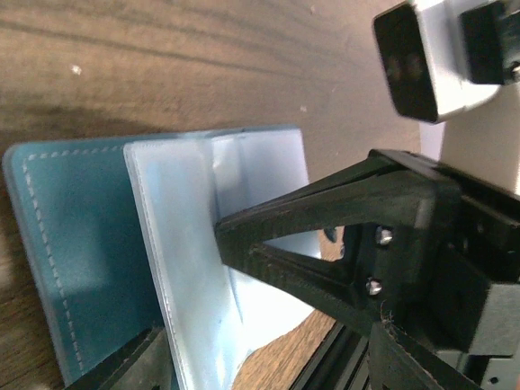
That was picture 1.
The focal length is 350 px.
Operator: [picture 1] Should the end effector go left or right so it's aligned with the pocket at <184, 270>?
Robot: Left.
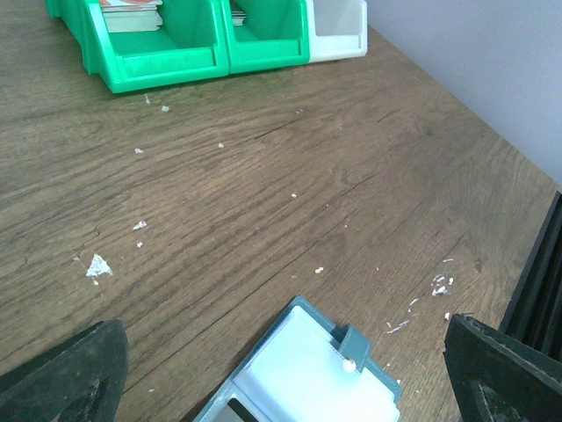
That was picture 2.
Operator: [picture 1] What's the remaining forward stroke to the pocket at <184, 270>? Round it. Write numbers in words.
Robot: Two centimetres.
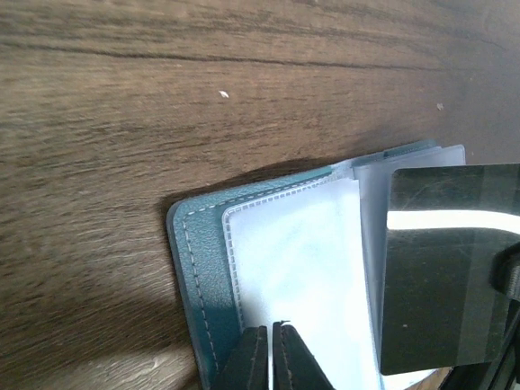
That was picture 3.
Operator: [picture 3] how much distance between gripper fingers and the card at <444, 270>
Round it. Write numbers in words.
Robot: Eight centimetres.
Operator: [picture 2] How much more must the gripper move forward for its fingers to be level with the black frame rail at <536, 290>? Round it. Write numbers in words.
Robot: Twenty-four centimetres.
